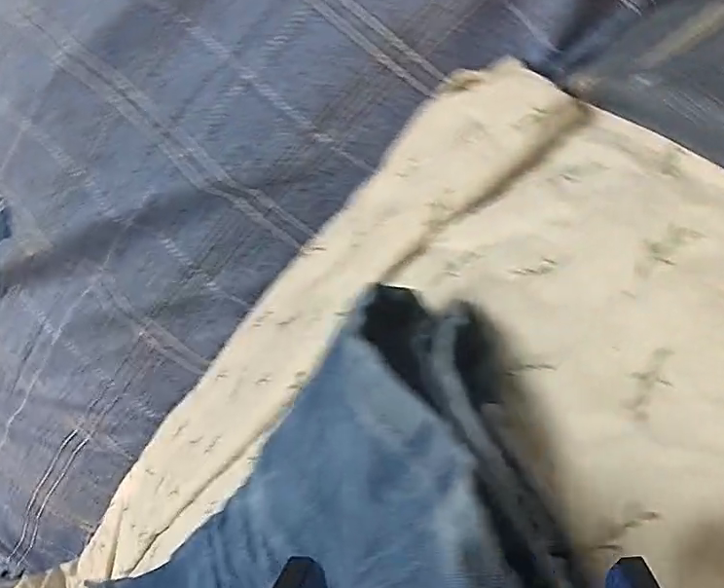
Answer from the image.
| closer: the point at (493, 288) or the point at (464, 510) | point at (464, 510) |
| the point at (554, 215) vs the point at (528, 563) nearer | point at (528, 563) |
| far object the point at (198, 218) vs the point at (582, 98) | point at (198, 218) |
| est. distance the point at (582, 98) to the point at (554, 215) (inches) | 3.7 |
| range to the point at (421, 8) (inches) | 16.0 |
| point-to-point distance the point at (421, 8)–the point at (198, 218) (inches) | 9.5 |
| Euclidean the point at (493, 288)–the point at (528, 563) (inches) | 5.4 |
